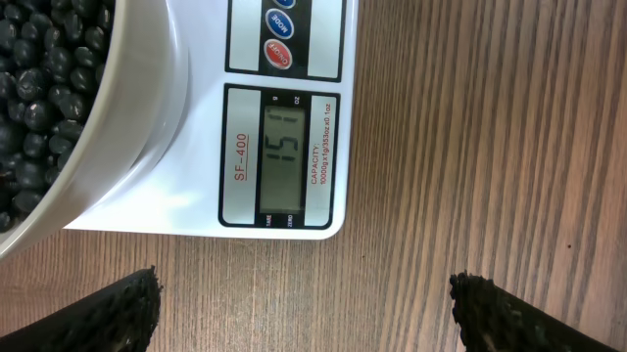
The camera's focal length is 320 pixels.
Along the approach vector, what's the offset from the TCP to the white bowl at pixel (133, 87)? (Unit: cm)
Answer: 1.3cm
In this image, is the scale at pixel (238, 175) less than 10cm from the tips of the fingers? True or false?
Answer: true
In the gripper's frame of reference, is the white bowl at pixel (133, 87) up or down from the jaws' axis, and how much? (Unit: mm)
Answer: up: 57mm
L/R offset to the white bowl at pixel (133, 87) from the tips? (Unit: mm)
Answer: left: 46mm
